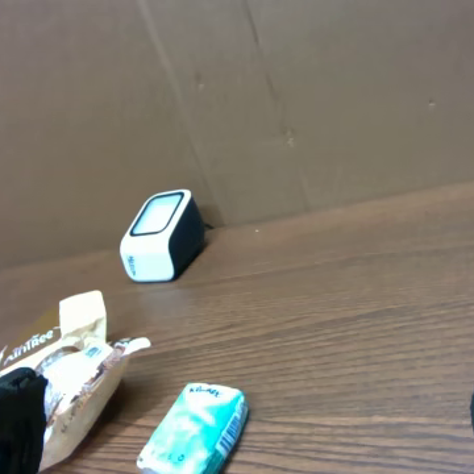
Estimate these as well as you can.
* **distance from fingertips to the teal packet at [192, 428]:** 0.238 m.
